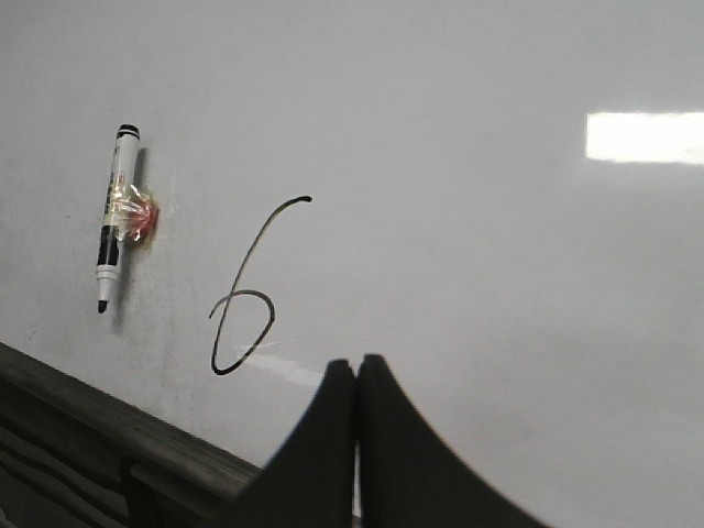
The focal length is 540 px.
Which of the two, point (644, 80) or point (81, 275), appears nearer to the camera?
point (644, 80)

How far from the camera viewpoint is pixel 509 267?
0.832 feet

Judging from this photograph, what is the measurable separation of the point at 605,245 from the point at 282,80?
24.3cm

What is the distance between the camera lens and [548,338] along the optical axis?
0.777ft

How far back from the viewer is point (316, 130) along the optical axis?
13.40 inches

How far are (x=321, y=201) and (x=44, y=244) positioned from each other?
27.4cm

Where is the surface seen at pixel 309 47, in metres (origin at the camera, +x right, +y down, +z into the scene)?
(-0.032, -0.142, 0.374)

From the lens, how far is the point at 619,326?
0.225 m

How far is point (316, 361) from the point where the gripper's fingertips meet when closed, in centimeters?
17.5

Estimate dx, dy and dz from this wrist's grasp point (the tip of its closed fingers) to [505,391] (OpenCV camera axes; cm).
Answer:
(6.5, 2.9, 12.1)

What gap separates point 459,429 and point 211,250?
0.195 meters

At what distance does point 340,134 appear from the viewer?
12.96 inches

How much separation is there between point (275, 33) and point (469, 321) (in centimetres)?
26.3

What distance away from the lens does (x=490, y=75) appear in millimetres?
292

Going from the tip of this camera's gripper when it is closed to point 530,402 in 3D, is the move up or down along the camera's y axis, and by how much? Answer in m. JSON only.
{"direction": "down", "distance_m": 0.032}

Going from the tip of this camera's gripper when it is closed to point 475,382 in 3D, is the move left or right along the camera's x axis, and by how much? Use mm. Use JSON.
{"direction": "right", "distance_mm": 54}

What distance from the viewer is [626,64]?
0.258m

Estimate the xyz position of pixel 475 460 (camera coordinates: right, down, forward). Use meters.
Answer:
(0.052, 0.091, 0.236)

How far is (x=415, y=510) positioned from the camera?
0.208ft

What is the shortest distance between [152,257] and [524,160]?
10.09 inches

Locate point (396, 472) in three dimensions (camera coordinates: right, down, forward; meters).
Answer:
(0.005, 0.029, 0.073)

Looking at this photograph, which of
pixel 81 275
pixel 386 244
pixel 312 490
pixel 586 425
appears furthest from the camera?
pixel 81 275

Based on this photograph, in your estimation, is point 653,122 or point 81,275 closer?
point 653,122

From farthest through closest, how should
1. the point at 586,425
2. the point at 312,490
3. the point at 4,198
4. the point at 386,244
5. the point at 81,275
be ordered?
the point at 4,198 → the point at 81,275 → the point at 386,244 → the point at 586,425 → the point at 312,490

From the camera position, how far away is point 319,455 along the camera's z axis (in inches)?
3.04

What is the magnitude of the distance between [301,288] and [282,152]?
0.097 meters

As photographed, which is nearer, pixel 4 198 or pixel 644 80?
pixel 644 80
